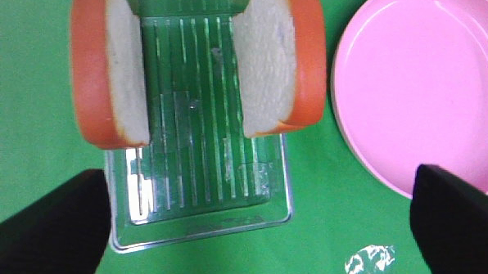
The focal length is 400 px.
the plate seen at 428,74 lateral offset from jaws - right: 170 millimeters
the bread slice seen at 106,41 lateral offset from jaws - left: 80 millimeters
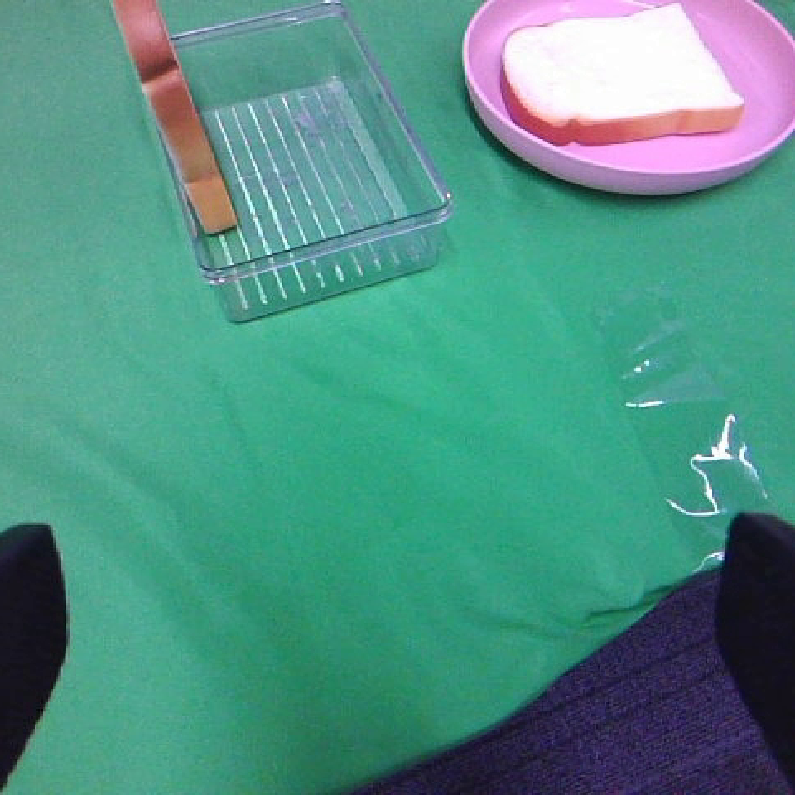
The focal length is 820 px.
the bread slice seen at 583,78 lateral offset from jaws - right: 123 millimeters
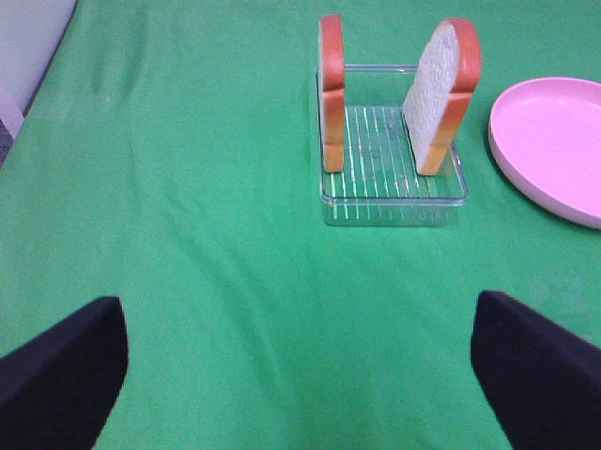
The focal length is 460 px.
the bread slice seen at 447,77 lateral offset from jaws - right: 138 millimeters
